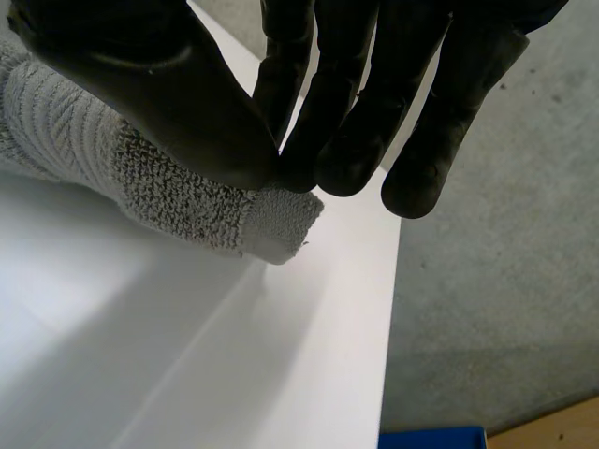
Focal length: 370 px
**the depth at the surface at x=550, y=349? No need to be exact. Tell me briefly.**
About 70 centimeters from the camera.

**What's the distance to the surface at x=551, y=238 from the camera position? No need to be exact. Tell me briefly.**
Its depth is about 61 centimeters.

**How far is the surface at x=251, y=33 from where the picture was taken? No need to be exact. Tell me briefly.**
Its depth is about 61 centimeters.

